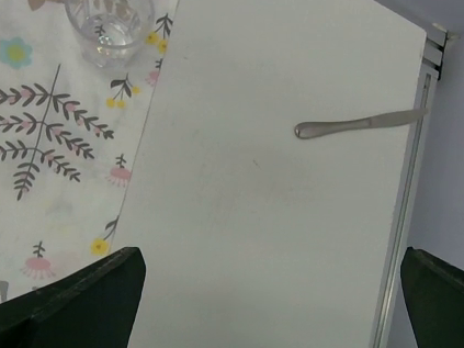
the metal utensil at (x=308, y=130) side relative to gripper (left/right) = right
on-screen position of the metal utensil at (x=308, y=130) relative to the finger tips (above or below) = above
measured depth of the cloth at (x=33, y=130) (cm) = 35.1
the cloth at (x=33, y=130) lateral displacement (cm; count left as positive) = 19.5
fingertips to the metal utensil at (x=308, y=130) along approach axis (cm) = 27.3
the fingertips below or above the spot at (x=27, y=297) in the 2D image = above
